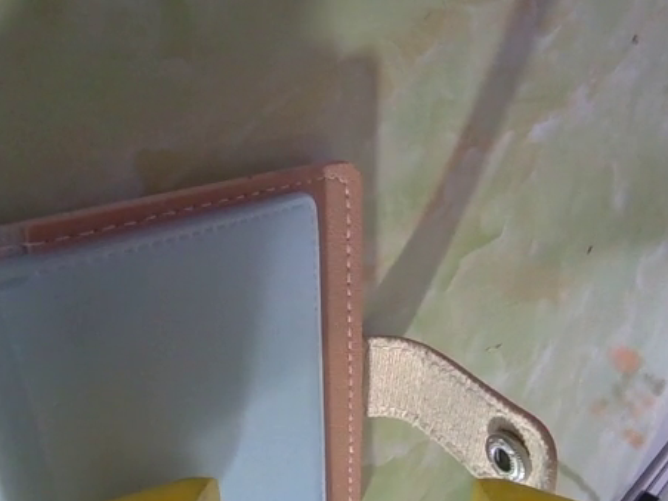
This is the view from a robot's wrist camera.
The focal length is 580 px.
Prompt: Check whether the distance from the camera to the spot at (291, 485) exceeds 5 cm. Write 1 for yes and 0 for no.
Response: 1

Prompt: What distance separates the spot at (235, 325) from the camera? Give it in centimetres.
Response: In this image, the depth of the spot at (235, 325) is roughly 9.1 cm.

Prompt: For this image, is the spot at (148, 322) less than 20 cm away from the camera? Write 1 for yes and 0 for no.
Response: 1

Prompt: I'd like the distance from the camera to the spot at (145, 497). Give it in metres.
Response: The spot at (145, 497) is at a depth of 0.080 m.

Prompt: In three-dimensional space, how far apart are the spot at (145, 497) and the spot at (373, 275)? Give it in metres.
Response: The real-world distance between the spot at (145, 497) and the spot at (373, 275) is approximately 0.068 m.

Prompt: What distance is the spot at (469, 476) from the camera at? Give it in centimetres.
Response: The spot at (469, 476) is at a depth of 19.1 cm.

